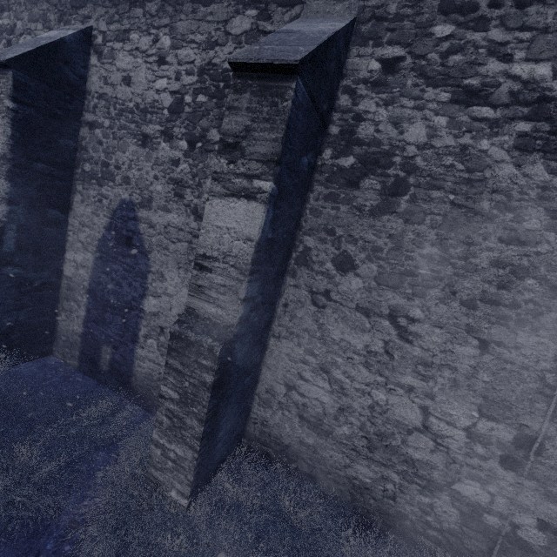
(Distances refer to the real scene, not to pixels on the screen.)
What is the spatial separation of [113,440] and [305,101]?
16.3ft

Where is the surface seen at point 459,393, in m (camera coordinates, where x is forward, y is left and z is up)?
(3.00, -1.95, -1.24)

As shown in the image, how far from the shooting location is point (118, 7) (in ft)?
14.1

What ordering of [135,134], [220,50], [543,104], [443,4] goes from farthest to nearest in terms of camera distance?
[135,134] > [220,50] > [443,4] > [543,104]

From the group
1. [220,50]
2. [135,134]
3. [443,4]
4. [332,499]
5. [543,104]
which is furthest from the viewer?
[135,134]

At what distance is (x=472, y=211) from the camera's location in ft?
9.33

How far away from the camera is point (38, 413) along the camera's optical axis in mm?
3500

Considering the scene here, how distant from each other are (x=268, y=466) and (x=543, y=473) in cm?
307

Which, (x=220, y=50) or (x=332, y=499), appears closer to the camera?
(x=332, y=499)

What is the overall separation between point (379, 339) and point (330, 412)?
1.14 m

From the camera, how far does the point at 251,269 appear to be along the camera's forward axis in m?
2.66

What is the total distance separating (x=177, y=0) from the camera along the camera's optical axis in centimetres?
392

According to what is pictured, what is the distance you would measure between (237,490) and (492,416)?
9.82 feet

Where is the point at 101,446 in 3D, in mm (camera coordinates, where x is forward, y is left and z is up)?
(3879, 2467, -2333)

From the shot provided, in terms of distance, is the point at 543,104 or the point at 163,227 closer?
the point at 543,104

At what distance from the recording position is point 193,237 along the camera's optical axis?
4.11 meters

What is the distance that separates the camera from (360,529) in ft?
10.6

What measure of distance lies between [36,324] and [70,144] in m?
3.29

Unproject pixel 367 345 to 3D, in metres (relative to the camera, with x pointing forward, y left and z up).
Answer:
(3.31, -1.06, -0.79)

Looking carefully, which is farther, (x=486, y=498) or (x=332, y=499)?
(x=332, y=499)

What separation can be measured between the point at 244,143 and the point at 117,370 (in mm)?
4487

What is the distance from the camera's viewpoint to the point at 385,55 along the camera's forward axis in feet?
9.95

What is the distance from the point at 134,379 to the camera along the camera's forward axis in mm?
4758
